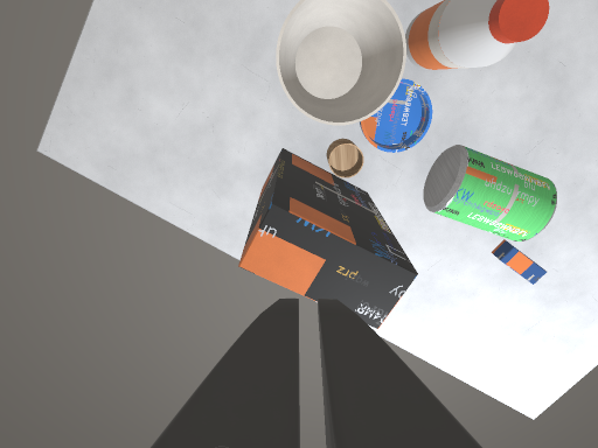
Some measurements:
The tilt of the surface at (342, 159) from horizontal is 0 degrees.
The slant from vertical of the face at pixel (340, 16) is 9 degrees.
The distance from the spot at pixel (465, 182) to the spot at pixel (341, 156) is 13 centimeters.
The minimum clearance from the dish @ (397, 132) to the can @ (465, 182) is 3 centimeters.
